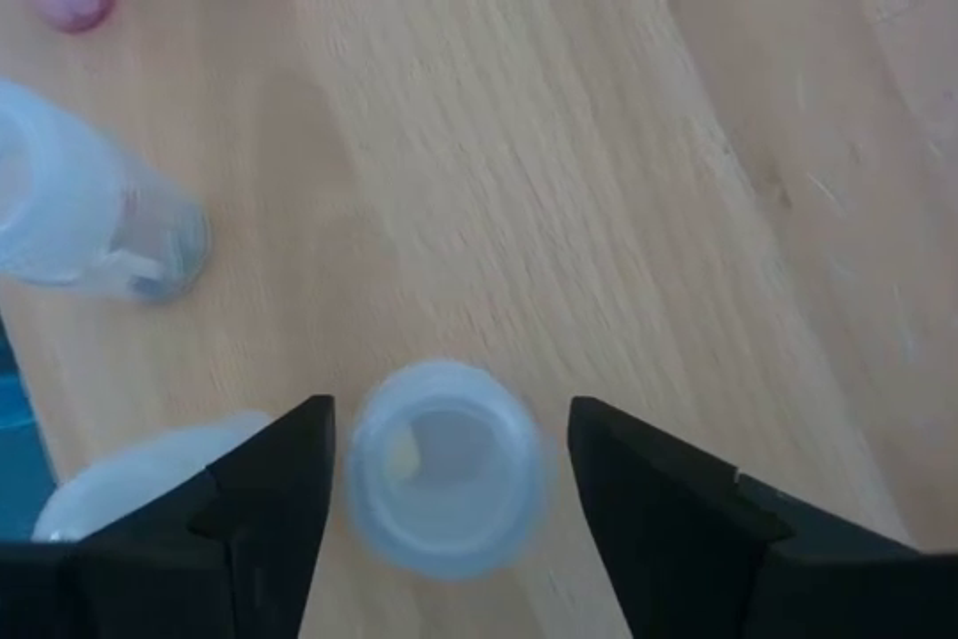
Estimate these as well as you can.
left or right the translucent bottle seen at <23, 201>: left
